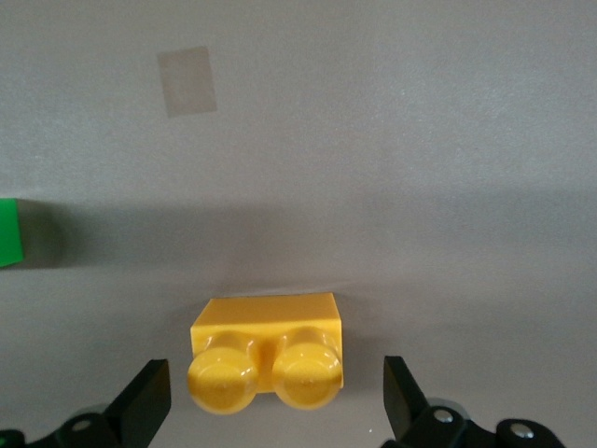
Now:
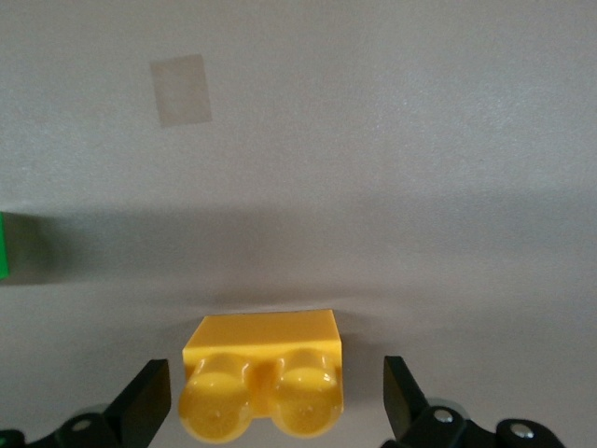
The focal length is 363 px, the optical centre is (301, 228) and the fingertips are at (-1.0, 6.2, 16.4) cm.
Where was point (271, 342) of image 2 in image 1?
[274, 321]
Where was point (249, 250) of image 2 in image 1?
[253, 235]
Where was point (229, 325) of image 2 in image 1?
[234, 306]
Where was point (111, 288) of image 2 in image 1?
[121, 272]
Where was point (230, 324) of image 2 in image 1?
[235, 305]
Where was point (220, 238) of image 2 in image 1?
[225, 224]
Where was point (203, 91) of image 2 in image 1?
[209, 81]
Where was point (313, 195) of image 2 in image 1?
[315, 182]
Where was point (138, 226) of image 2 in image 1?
[146, 212]
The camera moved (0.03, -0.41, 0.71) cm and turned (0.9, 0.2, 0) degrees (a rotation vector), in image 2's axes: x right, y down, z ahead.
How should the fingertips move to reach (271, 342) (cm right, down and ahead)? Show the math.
In image 1: (274, 321)
Lens distortion: small
Without the rotation = (274, 321) rotated by (-0.9, -0.2, 0) degrees = (273, 327)
Disparity in y = 327 - 342 = -15 px
Pixels from centre = 327 - 228 = 99 px
Depth = (focal length * move down - pixels from centre * move ahead) / disparity = (363 * (-0.41) - 99 * 0.71) / (-15) = (-148.83 - 70.29) / (-15) = -219.12 / (-15) = 14.6 cm
Right of the camera = (x - centre x) * depth / focal length = (271 - 301) * 14.6 / 363 = -1.2 cm
Down from the camera = (y - centre y) * depth / focal length = (342 - 228) * 14.6 / 363 = 4.6 cm
Offset = (right, down, depth) - fingertips = (-1.2, 4.6, 14.6) - (-1.0, 6.2, 16.4) = (-0.2, -1.6, -1.8) cm
Would closing now pinch that exact spot? maybe
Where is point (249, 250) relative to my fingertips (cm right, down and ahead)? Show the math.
In image 1: (253, 235)
Lens distortion: small
Without the rotation = (253, 235) rotated by (-0.9, -0.2, 0) degrees = (252, 241)
Disparity in y = 241 - 250 = -9 px, too small to triangulate
Depth by eye: about 17.1 cm
Right of the camera = (x - centre x) * depth / focal length = (249 - 301) * 17.1 / 363 = -2.4 cm
Down from the camera = (y - centre y) * depth / focal length = (250 - 228) * 17.1 / 363 = 1.0 cm
Offset = (right, down, depth) - fingertips = (-2.4, 1.0, 17.1) - (-1.0, 6.2, 16.4) = (-1.4, -5.2, 0.7) cm
Would closing now pinch that exact spot? no
